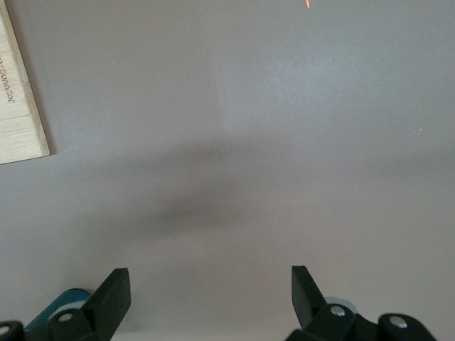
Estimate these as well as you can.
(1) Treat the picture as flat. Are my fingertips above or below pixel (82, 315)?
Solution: above
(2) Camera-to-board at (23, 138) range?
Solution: roughly 41.4 centimeters
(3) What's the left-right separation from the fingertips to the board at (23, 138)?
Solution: 30.0 centimeters left
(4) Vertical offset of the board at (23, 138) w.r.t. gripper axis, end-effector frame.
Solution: 8.0 centimeters up
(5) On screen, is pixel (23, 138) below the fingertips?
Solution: no
